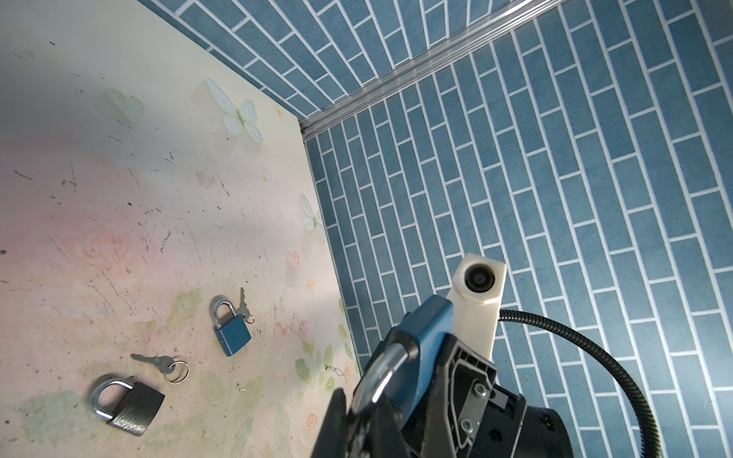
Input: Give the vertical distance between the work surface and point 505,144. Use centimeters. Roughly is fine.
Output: 43 centimetres
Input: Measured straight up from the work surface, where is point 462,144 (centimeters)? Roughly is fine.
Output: 35 centimetres
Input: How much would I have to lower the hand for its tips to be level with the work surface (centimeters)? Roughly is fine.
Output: 25 centimetres
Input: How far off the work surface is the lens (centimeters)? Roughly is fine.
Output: 30 centimetres
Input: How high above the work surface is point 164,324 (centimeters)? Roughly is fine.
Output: 0 centimetres
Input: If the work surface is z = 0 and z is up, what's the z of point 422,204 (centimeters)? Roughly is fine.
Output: 23 centimetres
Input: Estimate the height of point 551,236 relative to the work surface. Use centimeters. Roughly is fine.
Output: 46 centimetres
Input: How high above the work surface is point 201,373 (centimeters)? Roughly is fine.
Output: 0 centimetres
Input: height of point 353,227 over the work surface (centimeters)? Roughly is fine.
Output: 5 centimetres
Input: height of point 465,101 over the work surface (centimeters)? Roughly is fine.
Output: 38 centimetres
